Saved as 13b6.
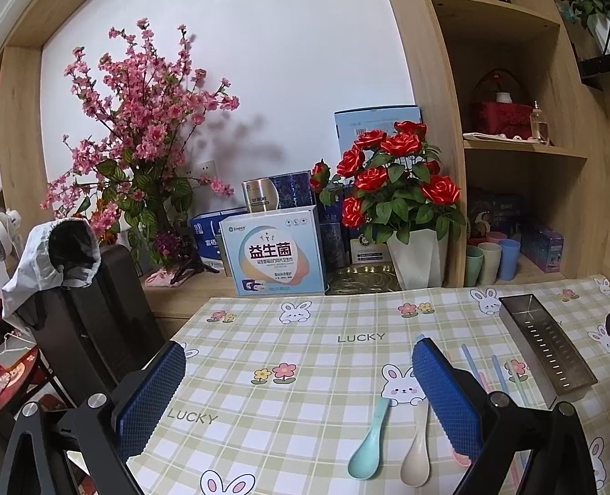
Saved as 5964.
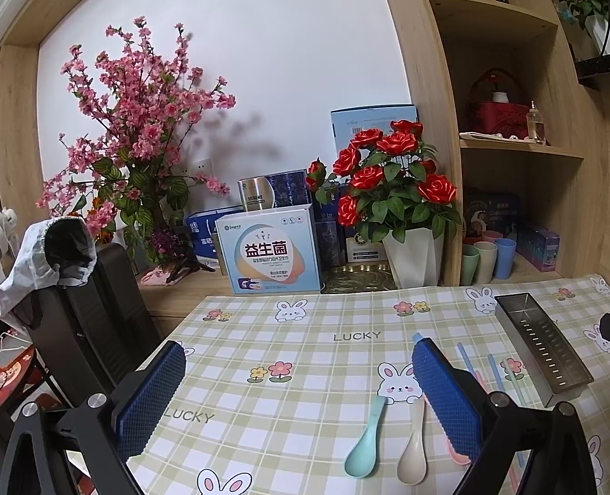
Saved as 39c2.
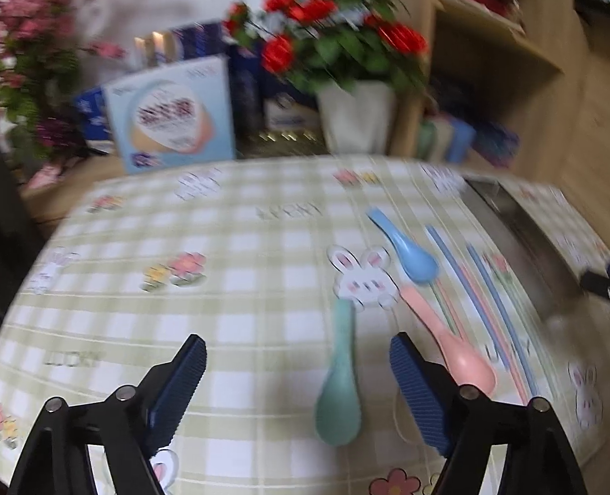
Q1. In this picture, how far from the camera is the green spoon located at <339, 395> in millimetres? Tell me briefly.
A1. Roughly 193mm.

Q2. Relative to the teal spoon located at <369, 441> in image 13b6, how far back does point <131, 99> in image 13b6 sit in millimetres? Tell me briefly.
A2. by 466mm

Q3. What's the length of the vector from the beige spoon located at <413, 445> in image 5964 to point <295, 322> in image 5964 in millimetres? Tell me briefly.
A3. Approximately 375mm.

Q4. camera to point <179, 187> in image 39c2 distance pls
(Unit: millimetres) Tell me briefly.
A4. 451mm.

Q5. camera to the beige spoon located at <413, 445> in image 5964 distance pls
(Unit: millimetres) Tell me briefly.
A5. 271mm from the camera.

